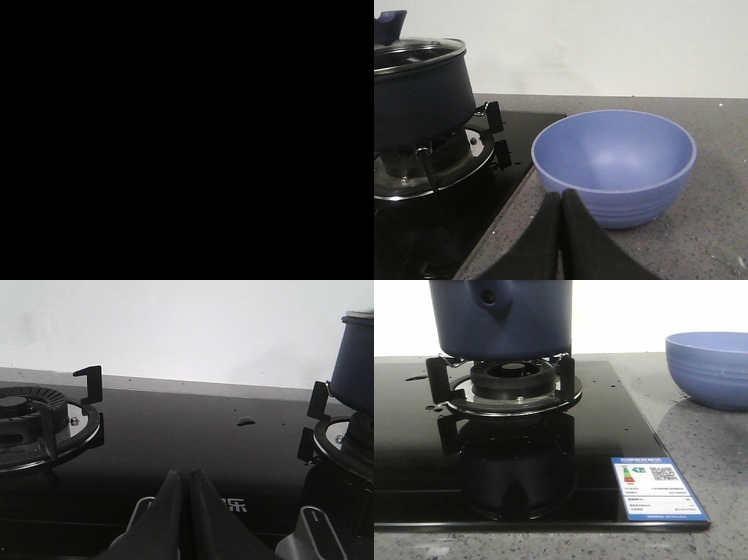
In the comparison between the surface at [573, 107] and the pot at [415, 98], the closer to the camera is the pot at [415, 98].
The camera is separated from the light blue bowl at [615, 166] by 33 centimeters.
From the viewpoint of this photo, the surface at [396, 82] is 28 centimeters away.
